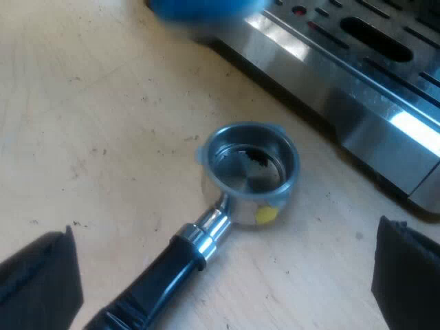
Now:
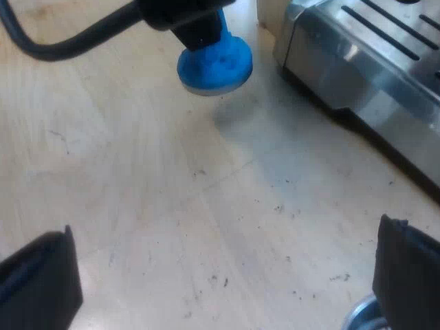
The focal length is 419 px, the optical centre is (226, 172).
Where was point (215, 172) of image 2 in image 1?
[89, 77]
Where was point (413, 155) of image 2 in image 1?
[238, 48]
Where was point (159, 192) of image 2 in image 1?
[40, 96]
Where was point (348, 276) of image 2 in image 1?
[197, 136]
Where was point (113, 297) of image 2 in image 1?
[8, 173]
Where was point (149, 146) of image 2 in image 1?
[27, 63]
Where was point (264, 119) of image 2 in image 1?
[127, 36]
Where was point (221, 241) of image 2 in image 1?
[98, 125]
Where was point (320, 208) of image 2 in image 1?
[176, 95]
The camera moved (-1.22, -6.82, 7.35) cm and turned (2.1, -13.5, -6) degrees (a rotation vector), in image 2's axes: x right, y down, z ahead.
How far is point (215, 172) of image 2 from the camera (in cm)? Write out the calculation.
Match in image 1: (89, 77)
Lens distortion: small
Corrected for the turn = (89, 77) rotated by (-2.1, 13.5, 6) degrees = (202, 89)
Shift in y = 89 - 172 = -83 px
Pixels from centre = 89 - 172 = -83 px
Depth = (focal length × move down - pixels from centre × move ahead) / shift = (419 × (-6.82) - (-83) × 7.35) / (-83) = (-2857.58 - (-610.05)) / (-83) = -2247.53 / (-83) = 27.1 cm
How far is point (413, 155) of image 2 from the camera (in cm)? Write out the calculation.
Match in image 1: (238, 48)
Lens distortion: small
Corrected for the turn = (238, 48) rotated by (-2.1, 13.5, 6) degrees = (351, 67)
Shift in y = 67 - 155 = -88 px
Pixels from centre = 67 - 172 = -105 px
Depth = (focal length × move down - pixels from centre × move ahead) / shift = (419 × (-6.82) - (-105) × 7.35) / (-88) = (-2857.58 - (-771.75)) / (-88) = -2085.83 / (-88) = 23.7 cm
